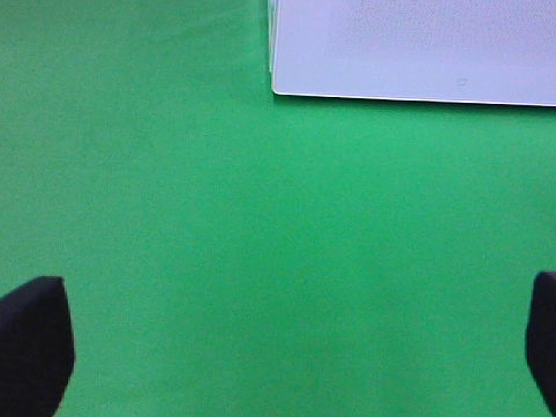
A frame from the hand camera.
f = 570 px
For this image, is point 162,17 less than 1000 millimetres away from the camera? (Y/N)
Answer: Y
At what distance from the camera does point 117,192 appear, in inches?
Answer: Approx. 17.8 inches
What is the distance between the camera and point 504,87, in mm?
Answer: Approx. 504 millimetres
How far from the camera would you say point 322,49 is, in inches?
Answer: Approx. 18.5 inches
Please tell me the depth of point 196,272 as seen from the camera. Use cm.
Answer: Approx. 41.5 centimetres
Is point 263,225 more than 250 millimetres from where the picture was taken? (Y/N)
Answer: Y
